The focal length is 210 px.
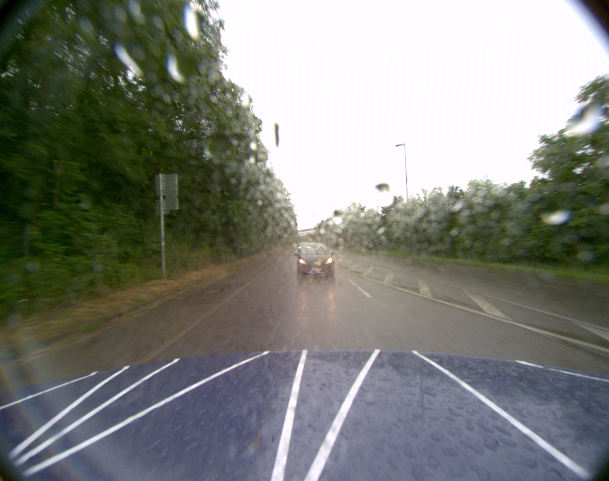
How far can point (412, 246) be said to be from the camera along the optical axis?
19562 millimetres

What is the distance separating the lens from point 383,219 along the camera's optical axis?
1107 inches

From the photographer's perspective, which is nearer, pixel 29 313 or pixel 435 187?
pixel 29 313

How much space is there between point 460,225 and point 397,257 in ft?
17.0

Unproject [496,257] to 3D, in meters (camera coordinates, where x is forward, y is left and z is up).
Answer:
(11.72, -10.45, -0.81)

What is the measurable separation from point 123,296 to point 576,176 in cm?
1687

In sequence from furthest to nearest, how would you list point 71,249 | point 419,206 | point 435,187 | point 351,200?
point 351,200 → point 435,187 → point 419,206 → point 71,249

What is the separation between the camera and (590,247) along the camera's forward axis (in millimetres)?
8795

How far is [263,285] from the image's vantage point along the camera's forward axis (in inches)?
334

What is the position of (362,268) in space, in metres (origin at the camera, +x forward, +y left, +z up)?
(12.16, -3.23, -1.48)

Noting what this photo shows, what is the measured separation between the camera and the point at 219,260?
13.0 m

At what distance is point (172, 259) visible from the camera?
8.89m

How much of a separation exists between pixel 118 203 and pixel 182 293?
7221 mm

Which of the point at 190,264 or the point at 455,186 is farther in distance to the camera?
the point at 455,186

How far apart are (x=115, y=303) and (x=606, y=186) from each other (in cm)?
1639

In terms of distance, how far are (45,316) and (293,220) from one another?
55.8 m

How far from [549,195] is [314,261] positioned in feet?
39.1

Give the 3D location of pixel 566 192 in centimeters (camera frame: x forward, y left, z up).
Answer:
(867, -1059, 203)

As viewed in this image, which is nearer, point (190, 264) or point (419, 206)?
point (190, 264)

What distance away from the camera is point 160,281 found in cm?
769

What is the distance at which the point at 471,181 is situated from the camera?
15.2 metres

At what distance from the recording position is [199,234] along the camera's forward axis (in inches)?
549

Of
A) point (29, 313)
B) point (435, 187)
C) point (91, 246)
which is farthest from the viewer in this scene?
point (435, 187)
